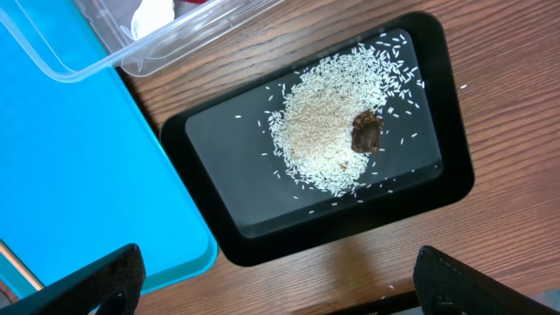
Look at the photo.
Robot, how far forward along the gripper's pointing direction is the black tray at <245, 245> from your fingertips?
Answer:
0.20 metres.
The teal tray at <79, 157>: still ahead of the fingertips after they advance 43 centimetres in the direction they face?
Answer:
No
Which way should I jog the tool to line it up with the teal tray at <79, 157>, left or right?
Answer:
For the teal tray at <79, 157>, it's left.
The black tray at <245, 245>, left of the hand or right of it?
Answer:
Hmm, left.
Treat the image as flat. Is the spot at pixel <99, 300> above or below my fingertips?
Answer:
In the image, the spot at pixel <99, 300> is below the fingertips.
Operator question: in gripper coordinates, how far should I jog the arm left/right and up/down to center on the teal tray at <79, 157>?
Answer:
The sideways and vertical offset from the gripper's axis to the teal tray at <79, 157> is 0.23 metres left and 0.07 metres down.
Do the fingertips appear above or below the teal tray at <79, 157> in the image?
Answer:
The fingertips appear below the teal tray at <79, 157> in the image.
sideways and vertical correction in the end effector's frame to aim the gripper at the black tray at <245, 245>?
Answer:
The gripper should go 0.04 metres left and 0.17 metres down.
